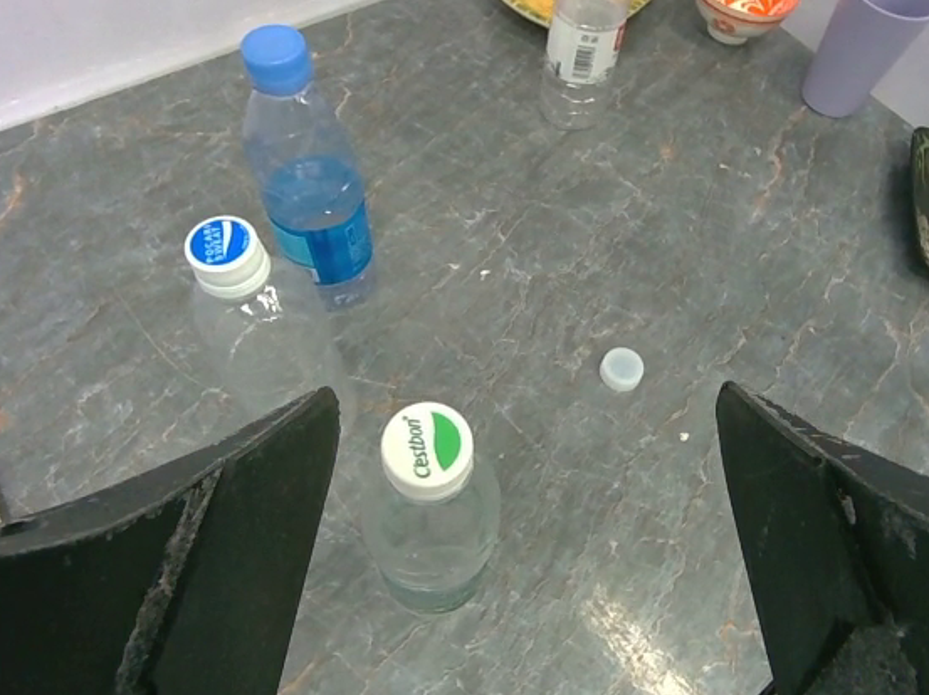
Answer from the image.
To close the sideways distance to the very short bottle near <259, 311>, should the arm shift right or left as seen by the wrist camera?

left

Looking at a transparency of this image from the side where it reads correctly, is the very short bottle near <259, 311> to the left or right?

left

